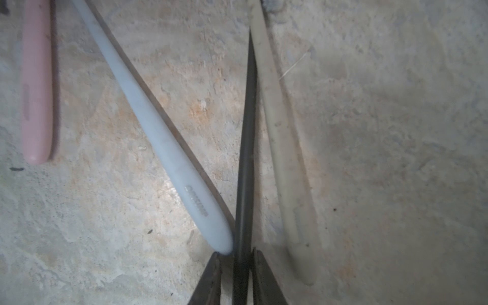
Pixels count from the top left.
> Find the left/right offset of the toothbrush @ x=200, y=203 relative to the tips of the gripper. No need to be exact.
2 centimeters left
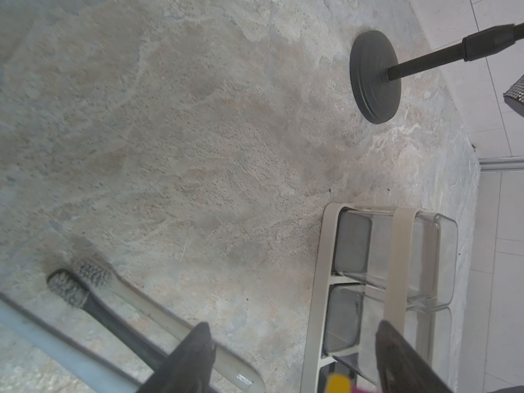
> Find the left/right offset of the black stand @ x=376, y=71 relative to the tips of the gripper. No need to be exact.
10 centimeters right
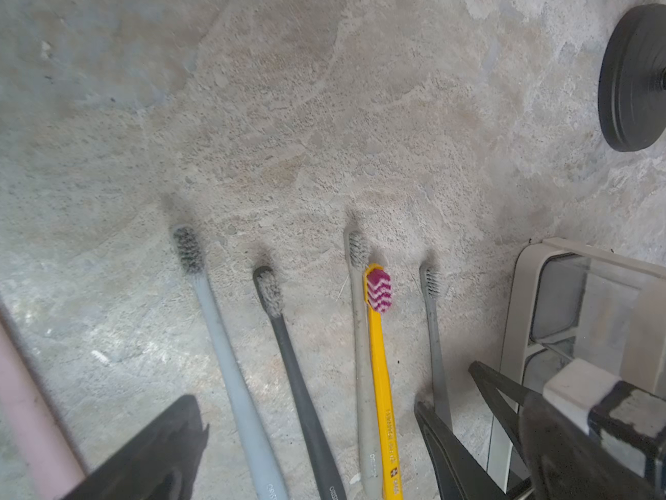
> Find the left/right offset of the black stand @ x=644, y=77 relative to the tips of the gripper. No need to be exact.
23 centimeters right
